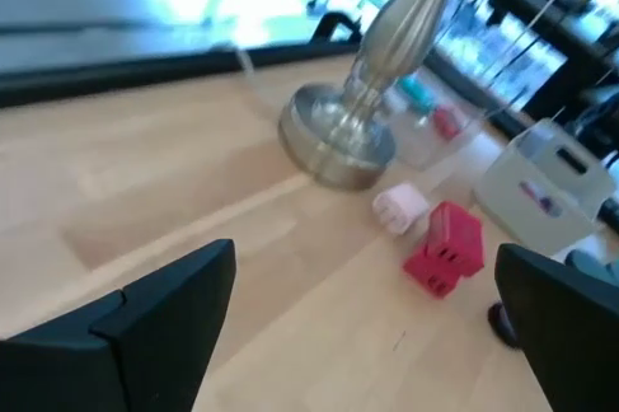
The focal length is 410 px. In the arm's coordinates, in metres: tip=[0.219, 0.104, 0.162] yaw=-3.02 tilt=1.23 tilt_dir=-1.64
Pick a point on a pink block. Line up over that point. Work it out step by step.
Pink block: pixel (398, 209)
Going straight down, the gripper lands: below the image
Gap right in the image ≈ 0.144 m
Gap up in the image ≈ 0.212 m
Image right, in the arm's axes = (cos(yaw), sin(yaw)) = (cos(-3.02), sin(-3.02)) = (-0.993, -0.121)
Image up, in the arm's axes = (-sin(yaw), cos(yaw)) = (0.121, -0.993)
Move = gap right × image right + gap up × image up = 0.144 × (-0.993, -0.121) + 0.212 × (0.121, -0.993) = (-0.117, -0.228) m
New position = tip + move = (0.219, 0.104) + (-0.117, -0.228) = (0.102, -0.124) m
Distance to move = √((-0.117)² + (-0.228)²) = 0.256 m
Lined up already (within 0.02 m)? 0.256 ≥ 0.02, so no
